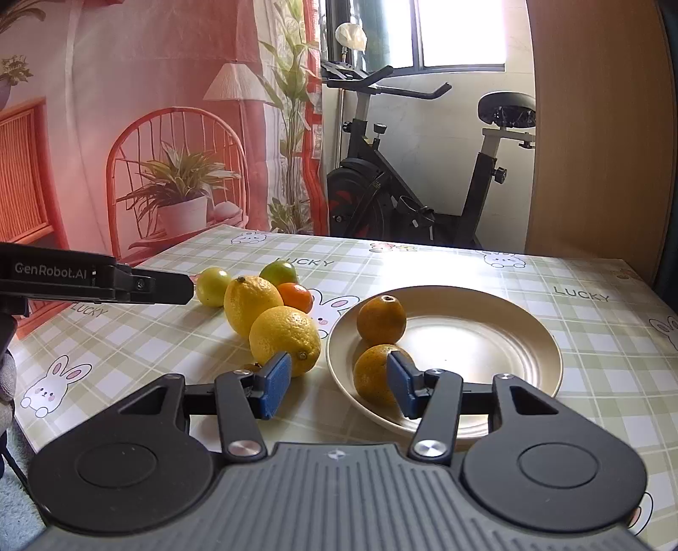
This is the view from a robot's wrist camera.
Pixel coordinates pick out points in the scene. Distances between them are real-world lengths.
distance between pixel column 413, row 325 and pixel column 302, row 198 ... 100.8 cm
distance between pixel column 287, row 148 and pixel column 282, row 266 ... 82.9 cm
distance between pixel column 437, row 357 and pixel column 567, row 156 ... 51.6 cm
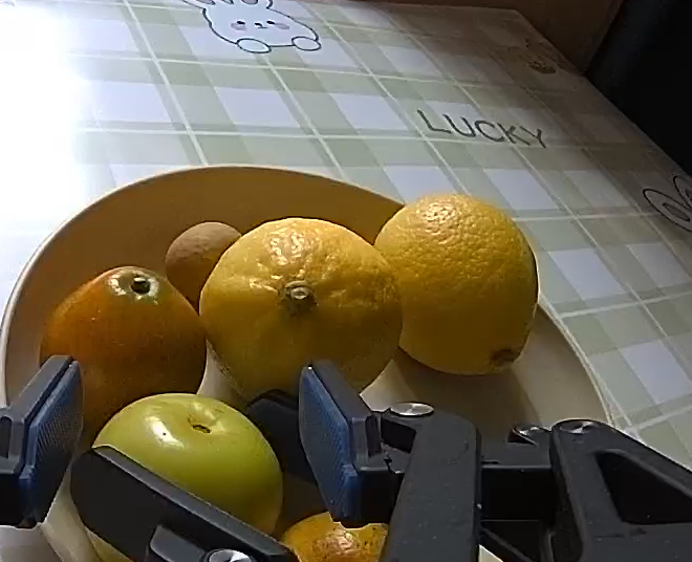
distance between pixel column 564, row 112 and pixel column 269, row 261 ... 37.4 cm
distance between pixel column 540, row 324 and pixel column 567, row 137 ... 23.1 cm
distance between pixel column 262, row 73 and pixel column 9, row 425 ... 31.6 cm
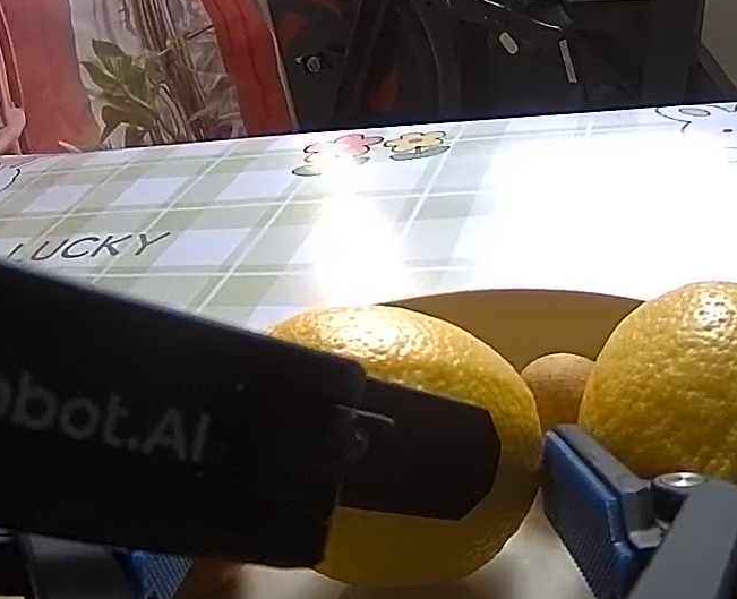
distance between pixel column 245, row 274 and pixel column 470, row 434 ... 21.2 cm
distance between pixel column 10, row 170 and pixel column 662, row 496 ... 52.0 cm
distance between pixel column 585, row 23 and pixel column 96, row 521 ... 100.8 cm
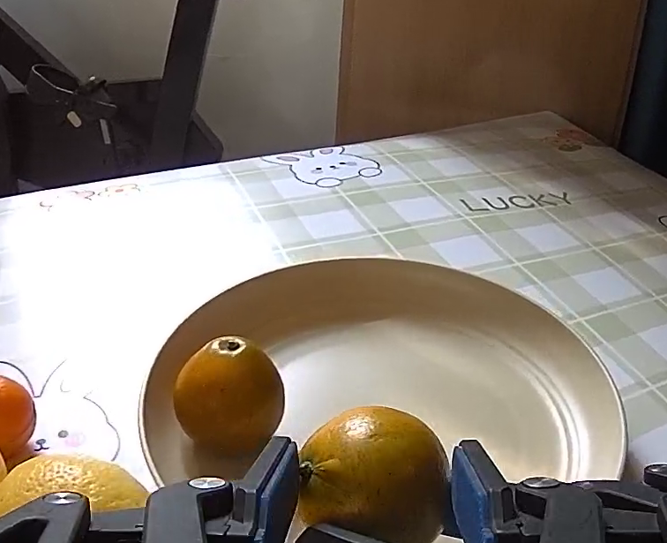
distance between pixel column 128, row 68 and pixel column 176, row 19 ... 41.9 cm
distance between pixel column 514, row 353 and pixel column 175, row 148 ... 88.7 cm
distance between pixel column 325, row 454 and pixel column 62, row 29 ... 138.7 cm
